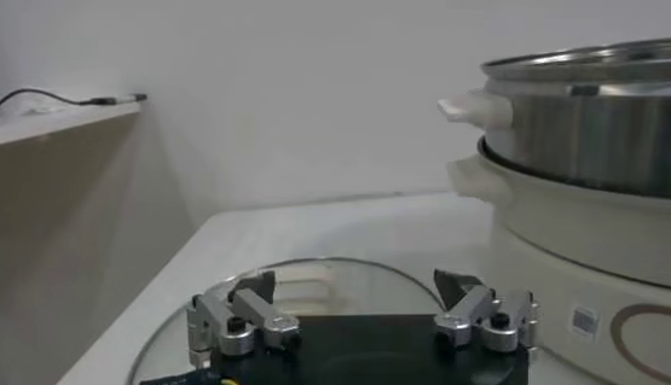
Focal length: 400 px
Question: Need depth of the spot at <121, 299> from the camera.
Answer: about 0.790m

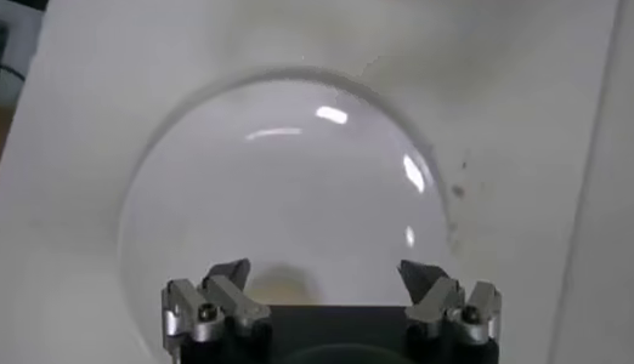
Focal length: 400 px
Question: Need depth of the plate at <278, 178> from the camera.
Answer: about 0.393m

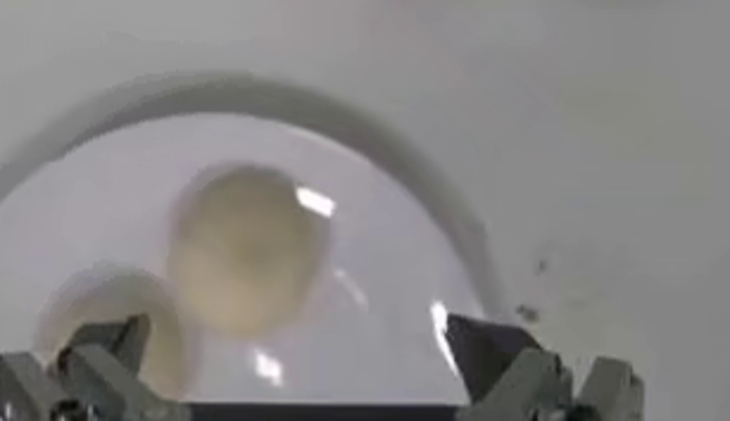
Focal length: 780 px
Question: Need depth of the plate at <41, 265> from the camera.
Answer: about 0.372m

